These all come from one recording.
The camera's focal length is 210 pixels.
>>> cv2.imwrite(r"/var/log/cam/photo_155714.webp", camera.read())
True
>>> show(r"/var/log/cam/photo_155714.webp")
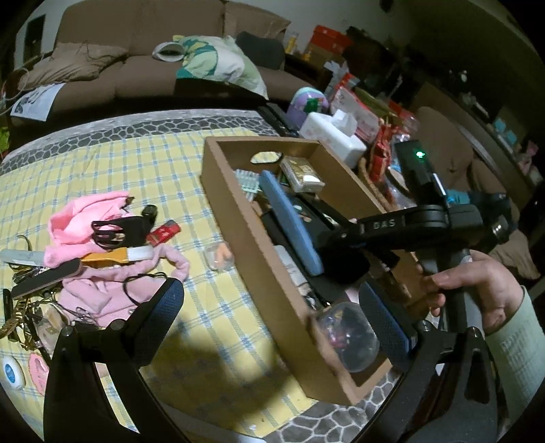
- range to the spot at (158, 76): 66.3 centimeters.
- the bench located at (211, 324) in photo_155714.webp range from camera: 21.0 centimeters.
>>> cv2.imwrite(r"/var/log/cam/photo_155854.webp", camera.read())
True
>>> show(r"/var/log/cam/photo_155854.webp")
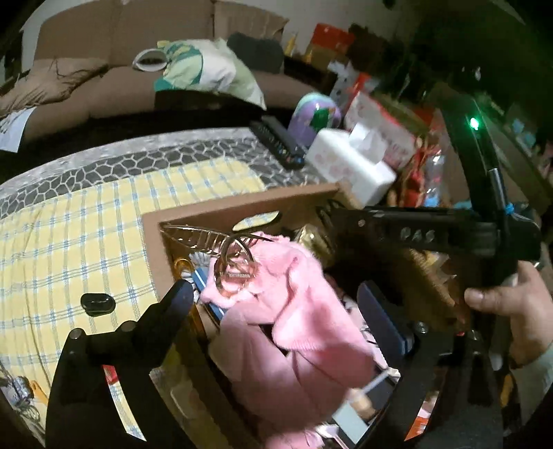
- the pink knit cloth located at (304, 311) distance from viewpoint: 13.8 centimeters.
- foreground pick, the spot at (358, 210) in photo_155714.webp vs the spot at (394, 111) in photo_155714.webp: The spot at (358, 210) in photo_155714.webp.
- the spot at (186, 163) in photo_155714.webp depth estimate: 35.4 centimeters.
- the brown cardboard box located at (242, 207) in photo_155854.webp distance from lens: 19.5 centimeters.
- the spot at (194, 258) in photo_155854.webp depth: 20.1 centimeters.
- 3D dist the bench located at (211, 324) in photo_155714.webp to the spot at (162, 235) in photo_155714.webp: 12.8 centimeters.
